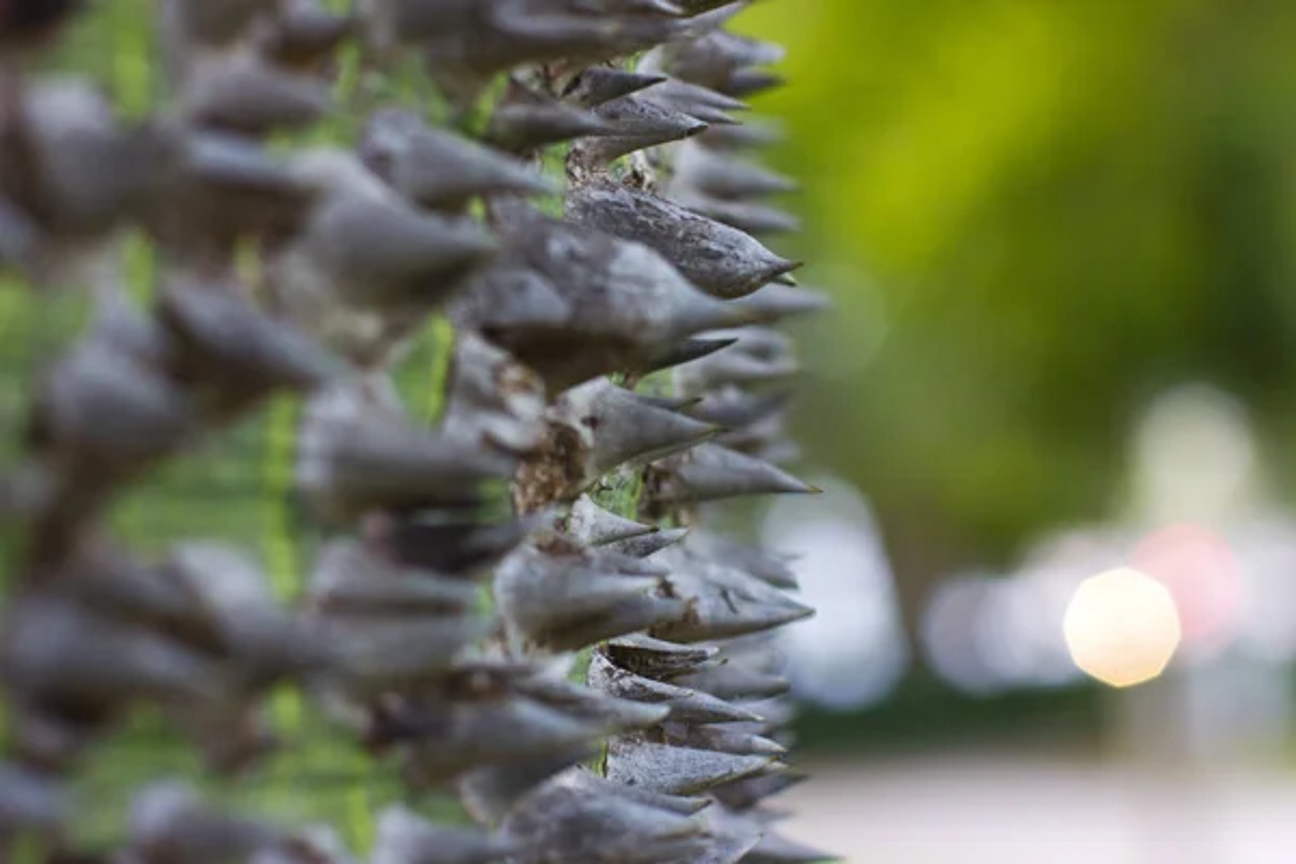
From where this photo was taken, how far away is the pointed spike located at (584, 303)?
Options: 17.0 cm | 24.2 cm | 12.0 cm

24.2 cm

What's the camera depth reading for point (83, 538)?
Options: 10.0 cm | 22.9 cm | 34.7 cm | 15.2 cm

22.9 cm

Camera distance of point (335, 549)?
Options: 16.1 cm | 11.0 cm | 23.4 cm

23.4 cm

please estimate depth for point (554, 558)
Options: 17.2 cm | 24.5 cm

24.5 cm

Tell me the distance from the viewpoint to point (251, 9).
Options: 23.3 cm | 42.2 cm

23.3 cm

